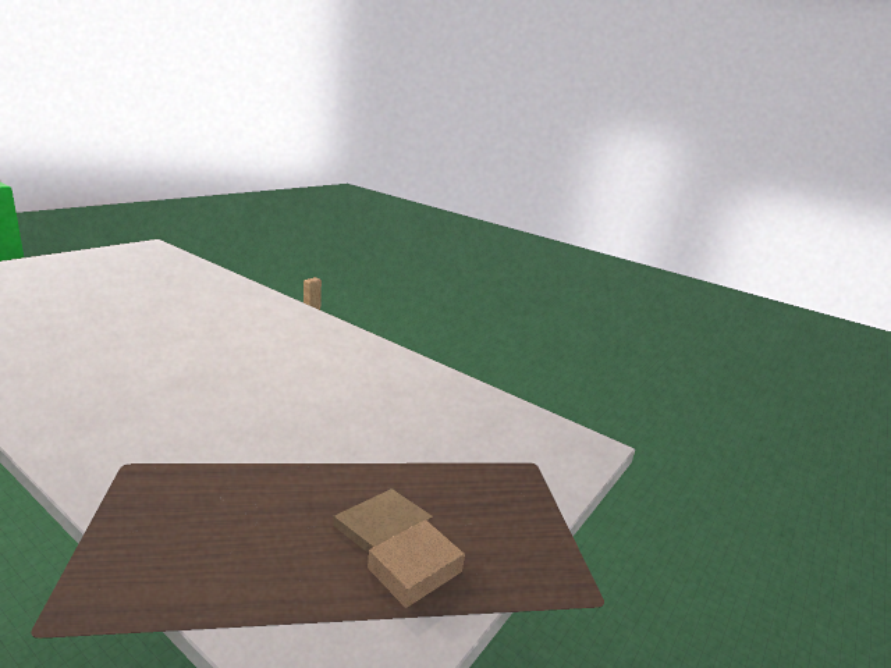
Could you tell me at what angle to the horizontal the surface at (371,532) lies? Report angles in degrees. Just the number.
8
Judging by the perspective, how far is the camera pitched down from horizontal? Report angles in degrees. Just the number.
24
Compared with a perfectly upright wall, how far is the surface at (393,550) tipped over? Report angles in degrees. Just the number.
90
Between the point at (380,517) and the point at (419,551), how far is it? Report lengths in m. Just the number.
0.09
